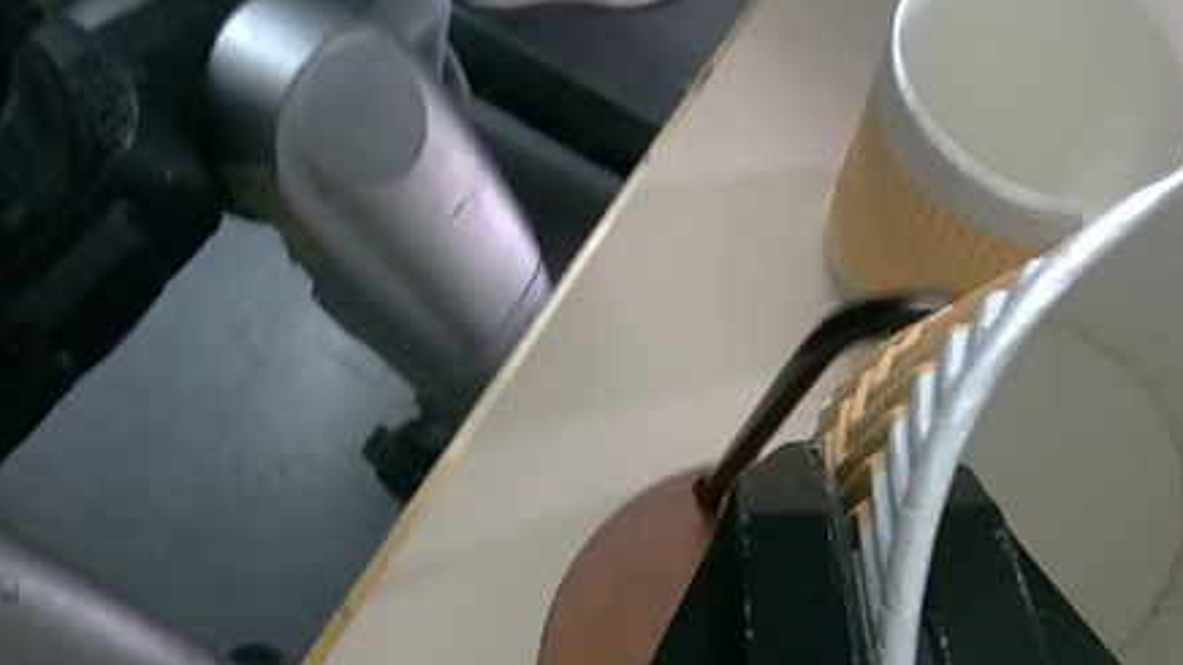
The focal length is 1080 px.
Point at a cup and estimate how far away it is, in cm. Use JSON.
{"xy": [1035, 99], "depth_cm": 27.0}
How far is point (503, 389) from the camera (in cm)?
27.3
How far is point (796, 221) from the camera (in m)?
0.31
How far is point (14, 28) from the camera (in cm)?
26.8
